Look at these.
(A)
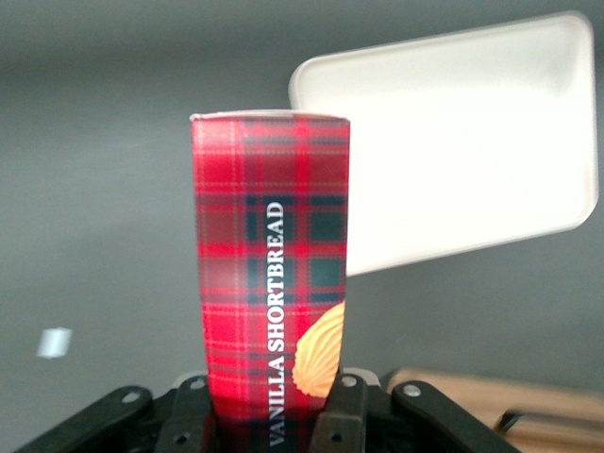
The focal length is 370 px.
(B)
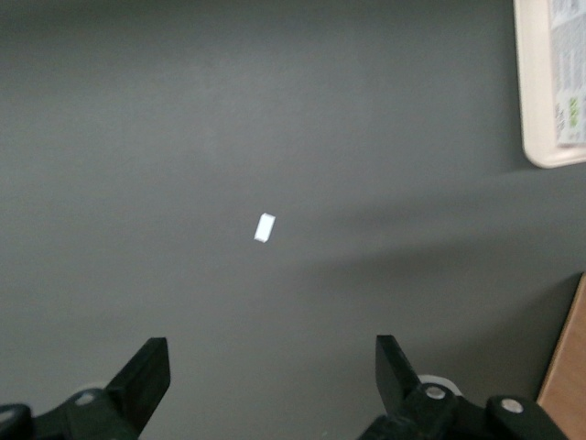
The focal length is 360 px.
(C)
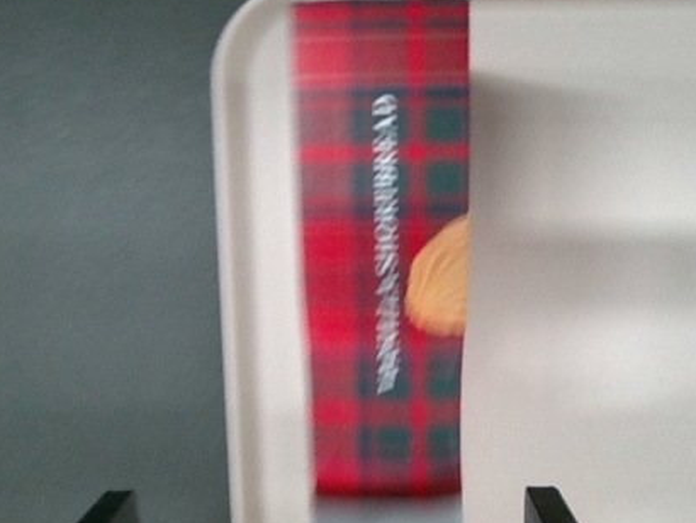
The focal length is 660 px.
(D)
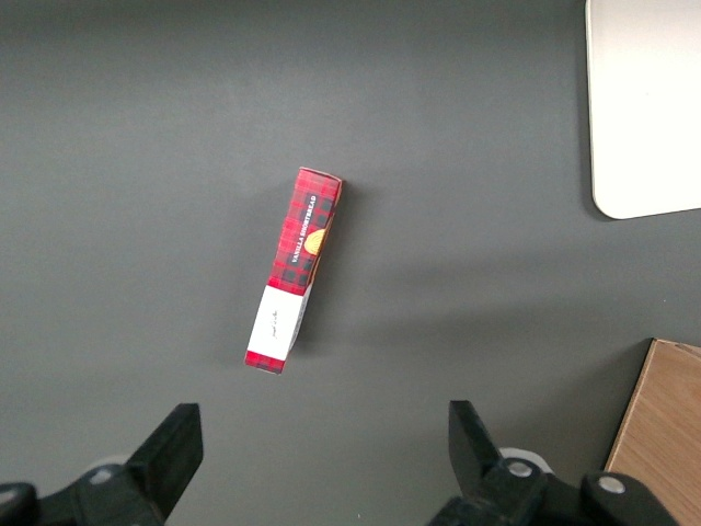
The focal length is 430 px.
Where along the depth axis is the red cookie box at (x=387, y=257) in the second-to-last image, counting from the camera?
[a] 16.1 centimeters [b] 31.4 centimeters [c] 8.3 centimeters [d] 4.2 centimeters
a
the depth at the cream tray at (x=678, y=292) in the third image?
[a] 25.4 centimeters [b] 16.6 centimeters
a
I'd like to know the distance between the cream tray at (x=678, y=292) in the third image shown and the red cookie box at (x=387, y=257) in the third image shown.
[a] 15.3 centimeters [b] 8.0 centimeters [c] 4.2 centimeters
a
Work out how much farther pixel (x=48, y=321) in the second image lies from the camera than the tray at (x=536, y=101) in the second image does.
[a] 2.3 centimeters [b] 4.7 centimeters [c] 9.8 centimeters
c
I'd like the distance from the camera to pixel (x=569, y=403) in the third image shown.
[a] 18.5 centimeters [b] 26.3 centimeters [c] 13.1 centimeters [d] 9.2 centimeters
b
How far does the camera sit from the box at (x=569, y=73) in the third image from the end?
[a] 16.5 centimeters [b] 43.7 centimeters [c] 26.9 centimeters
b
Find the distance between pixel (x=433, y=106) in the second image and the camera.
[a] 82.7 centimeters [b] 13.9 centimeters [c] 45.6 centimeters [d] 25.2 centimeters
c
